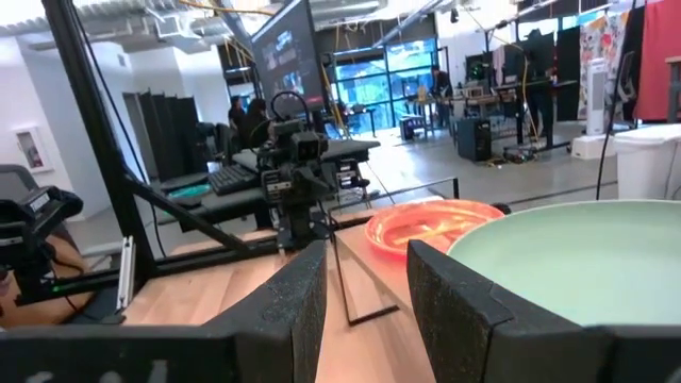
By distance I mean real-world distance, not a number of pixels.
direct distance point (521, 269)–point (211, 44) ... 5.91m
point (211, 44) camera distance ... 5.28m
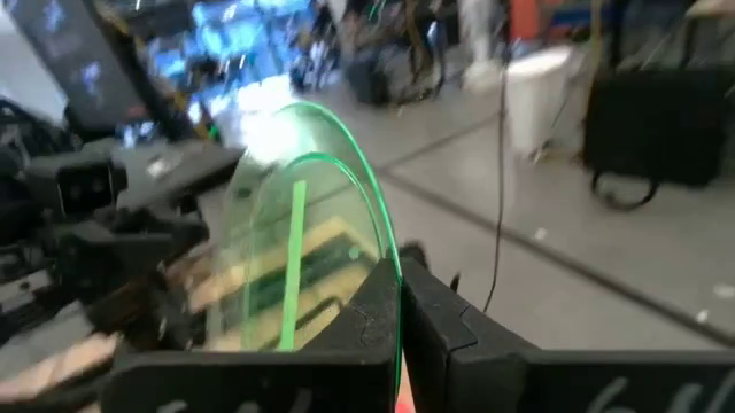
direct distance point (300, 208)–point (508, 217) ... 2.19m
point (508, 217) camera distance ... 2.18m
